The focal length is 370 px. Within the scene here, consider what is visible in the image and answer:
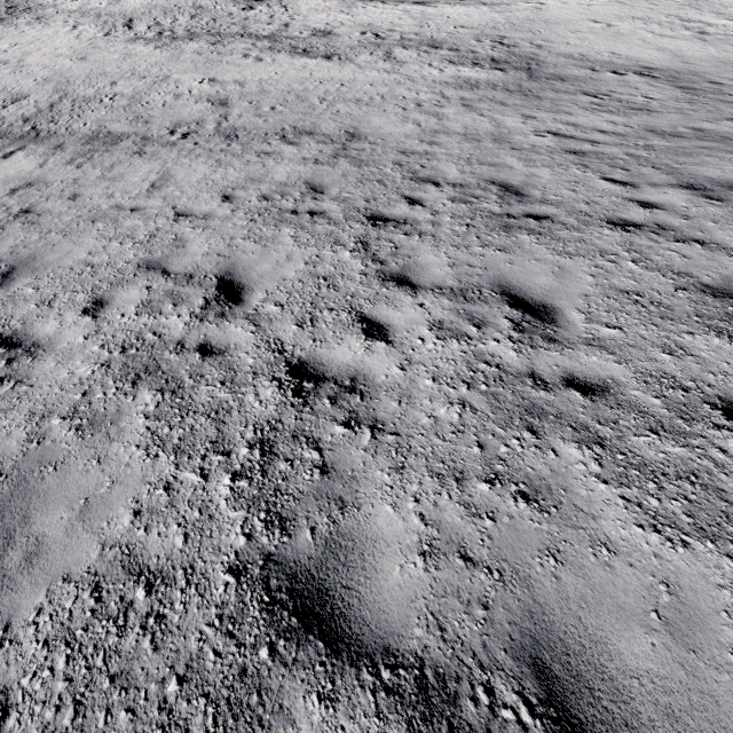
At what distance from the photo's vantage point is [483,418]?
11.1 feet

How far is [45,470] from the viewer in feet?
10.6

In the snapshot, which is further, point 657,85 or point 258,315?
point 657,85

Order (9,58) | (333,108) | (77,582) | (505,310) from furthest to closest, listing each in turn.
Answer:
(9,58), (333,108), (505,310), (77,582)

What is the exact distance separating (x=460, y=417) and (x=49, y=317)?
18.8 feet

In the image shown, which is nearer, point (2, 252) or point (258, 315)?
point (258, 315)

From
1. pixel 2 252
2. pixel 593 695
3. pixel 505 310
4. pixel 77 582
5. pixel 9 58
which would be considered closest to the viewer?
pixel 593 695

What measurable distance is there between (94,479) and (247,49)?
88.5 ft

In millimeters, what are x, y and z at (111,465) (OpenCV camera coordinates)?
(-2249, 874, 3234)

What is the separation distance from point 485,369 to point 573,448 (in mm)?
1133

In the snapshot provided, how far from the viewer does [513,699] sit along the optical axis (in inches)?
76.6

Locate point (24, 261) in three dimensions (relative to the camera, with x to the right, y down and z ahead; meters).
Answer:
(-6.08, -1.86, 6.52)

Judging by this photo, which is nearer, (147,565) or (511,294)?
(147,565)

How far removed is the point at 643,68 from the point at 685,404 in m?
19.8

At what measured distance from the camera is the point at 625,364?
3.76 m

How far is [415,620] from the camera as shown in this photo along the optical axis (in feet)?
7.34

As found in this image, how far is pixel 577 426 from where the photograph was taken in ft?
10.6

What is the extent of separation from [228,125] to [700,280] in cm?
1416

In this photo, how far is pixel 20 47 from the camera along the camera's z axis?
26234 mm

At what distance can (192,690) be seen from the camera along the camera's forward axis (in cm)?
206

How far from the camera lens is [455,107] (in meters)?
12.8

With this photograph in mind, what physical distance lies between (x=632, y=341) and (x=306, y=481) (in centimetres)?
374

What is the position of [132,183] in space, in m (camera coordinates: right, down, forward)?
(-5.92, -4.61, 9.26)
